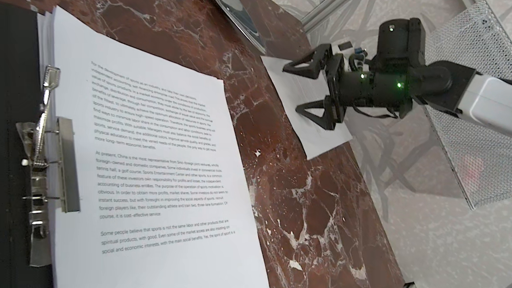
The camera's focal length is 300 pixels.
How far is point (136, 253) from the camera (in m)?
0.250
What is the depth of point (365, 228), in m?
0.645
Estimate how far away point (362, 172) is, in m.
0.802
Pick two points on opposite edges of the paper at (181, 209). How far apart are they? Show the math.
Real size ≈ 20.6 cm
Edge pixels: (55, 214), (251, 207)
Apparent size = sqrt((251 - 55)^2 + (214 - 207)^2) = 196 px
